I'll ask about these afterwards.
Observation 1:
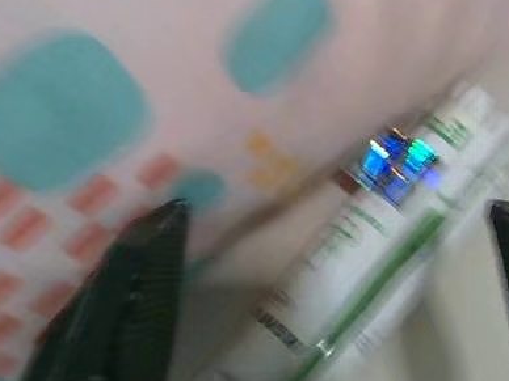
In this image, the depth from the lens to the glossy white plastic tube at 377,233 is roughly 6.4 in.
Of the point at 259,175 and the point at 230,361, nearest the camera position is the point at 259,175.
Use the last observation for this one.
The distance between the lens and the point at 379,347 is 6.2 in.
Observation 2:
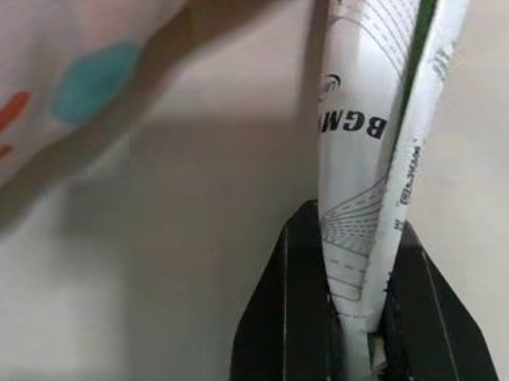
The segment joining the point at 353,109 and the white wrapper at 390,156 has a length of 0.3 in.
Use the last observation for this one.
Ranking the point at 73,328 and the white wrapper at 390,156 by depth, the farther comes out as the point at 73,328.
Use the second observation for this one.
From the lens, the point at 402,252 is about 3.0 in away.
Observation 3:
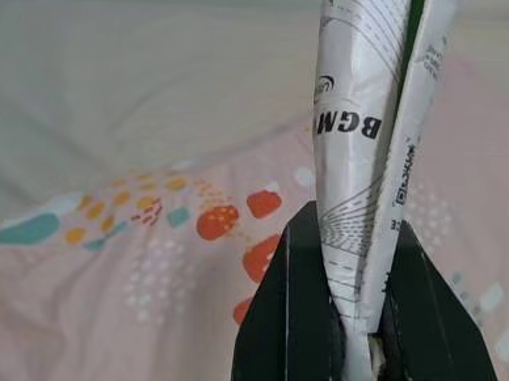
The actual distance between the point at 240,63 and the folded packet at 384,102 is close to 29.6 in.
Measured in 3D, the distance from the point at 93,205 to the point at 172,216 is 2.9 in.
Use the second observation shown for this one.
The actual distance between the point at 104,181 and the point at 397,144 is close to 2.5 in.
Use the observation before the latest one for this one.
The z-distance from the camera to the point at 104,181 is 4.3 in.
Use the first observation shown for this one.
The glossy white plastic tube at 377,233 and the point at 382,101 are 1.7 in apart.
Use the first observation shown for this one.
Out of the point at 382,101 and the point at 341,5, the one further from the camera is the point at 382,101.
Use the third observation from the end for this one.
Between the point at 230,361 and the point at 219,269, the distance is 1.1 in.
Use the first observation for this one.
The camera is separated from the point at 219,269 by 6.4 in.
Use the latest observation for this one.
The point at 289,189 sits 18.2 in from the camera.
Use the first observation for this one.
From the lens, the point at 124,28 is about 3.9 in away.
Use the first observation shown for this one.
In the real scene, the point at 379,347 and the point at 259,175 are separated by 2.7 in, point to point.
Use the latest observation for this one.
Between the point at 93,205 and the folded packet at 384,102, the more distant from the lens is the point at 93,205.
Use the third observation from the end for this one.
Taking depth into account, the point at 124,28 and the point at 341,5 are 1.9 in apart.
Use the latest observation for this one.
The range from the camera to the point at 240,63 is 31.5 in.
